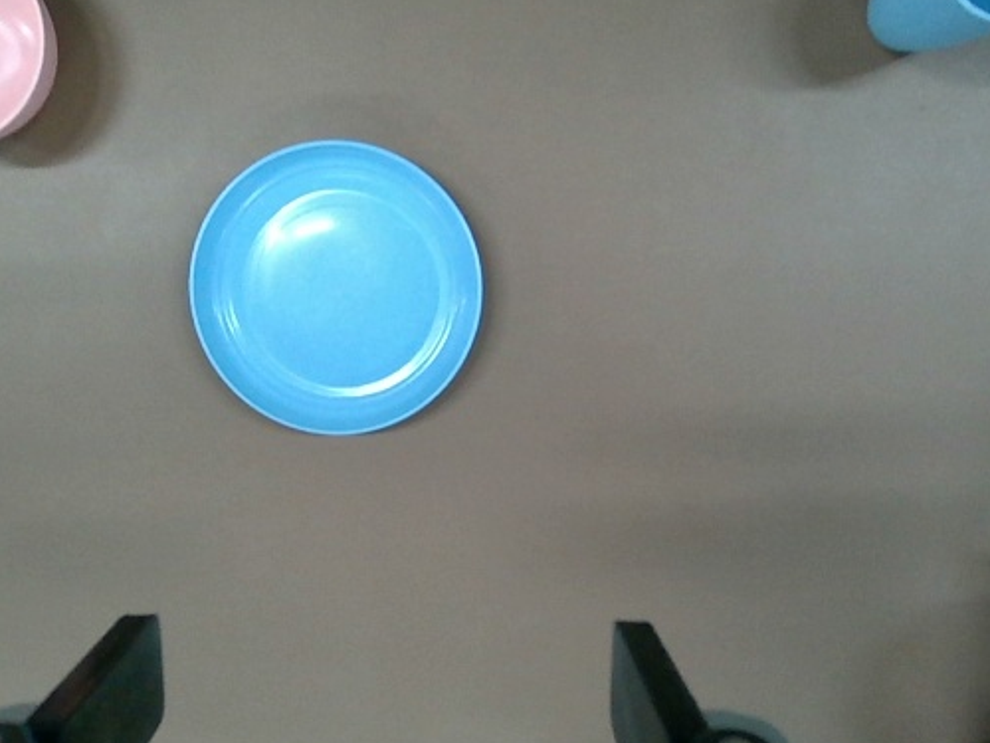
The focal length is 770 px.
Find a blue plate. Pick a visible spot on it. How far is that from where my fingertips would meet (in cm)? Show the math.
Where the fingertips would meet: pixel (394, 639), depth ≈ 16.4 cm
Blue plate: pixel (335, 286), depth ≈ 53.3 cm
Ahead = object depth - fingertip depth = 53.3 - 16.4 = 36.9 cm
Right of the fingertips ≈ -6.5 cm
Down from the fingertips ≈ -11.1 cm
Total distance = √(ahead² + right² + down²) = √(36.9² + (-6.5)² + (-11.1)²) = 39.1 cm
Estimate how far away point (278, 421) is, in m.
0.534
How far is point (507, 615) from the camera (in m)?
0.565
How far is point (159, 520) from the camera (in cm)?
56.3
